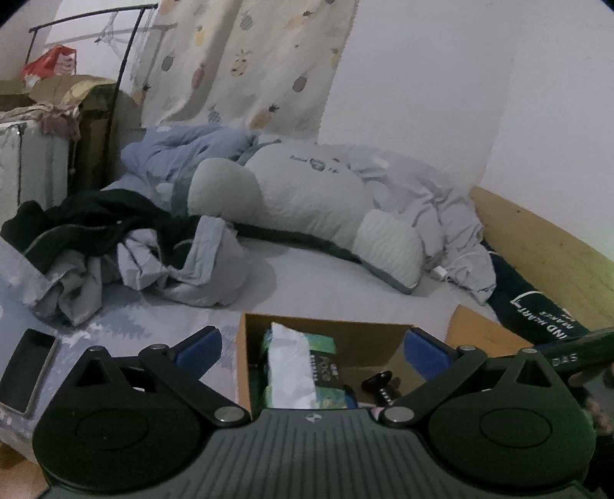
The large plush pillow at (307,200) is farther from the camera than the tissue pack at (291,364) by 463 millimetres.
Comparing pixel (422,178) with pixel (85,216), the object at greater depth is pixel (422,178).
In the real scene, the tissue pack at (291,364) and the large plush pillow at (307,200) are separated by 548 millimetres, point to point.
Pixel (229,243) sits 548 millimetres from the camera.
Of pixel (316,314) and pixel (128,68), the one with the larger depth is pixel (128,68).
